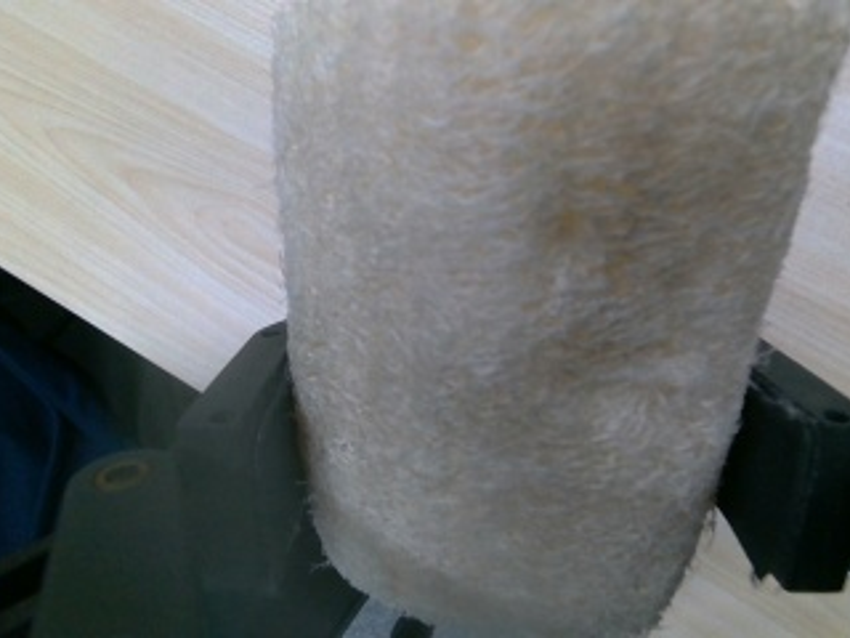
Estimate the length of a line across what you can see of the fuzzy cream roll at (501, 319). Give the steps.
Real size ≈ 5.3 cm
Opposite edges: (290, 319), (758, 319)
Size in the image = 758 − 290 = 468 px
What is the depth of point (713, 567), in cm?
21.5
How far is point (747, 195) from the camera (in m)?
0.053
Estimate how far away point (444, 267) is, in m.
0.055
